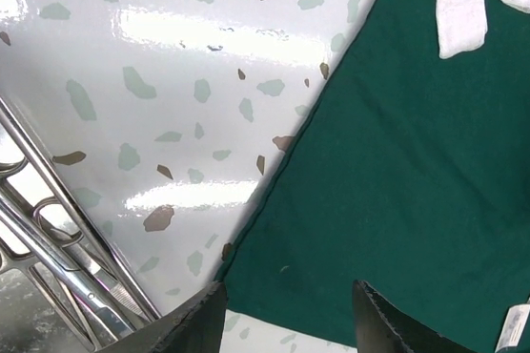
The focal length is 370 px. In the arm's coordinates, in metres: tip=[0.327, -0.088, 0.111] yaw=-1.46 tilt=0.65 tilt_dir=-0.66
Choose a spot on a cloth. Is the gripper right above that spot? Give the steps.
Cloth: at (459, 10)
Going straight down, the gripper lands at: (219, 208)
Error right in the picture: about 0.181 m
Error up in the picture: about 0.122 m
Picture right, in the arm's axes = (cos(yaw), sin(yaw)) = (cos(-1.46), sin(-1.46)) = (0.111, -0.994)
Picture up, in the arm's axes = (-sin(yaw), cos(yaw)) = (0.994, 0.111)
Move = error right * picture right + error up * picture up = 0.181 * (0.111, -0.994) + 0.122 * (0.994, 0.111) = (0.141, -0.166) m
Goal = tip + move = (0.327, -0.088) + (0.141, -0.166) = (0.468, -0.254) m
Length of the move = sqrt(0.141^2 + (-0.166)^2) = 0.218 m
Lined up (within 0.02 m)? 0.218 >= 0.02, so no
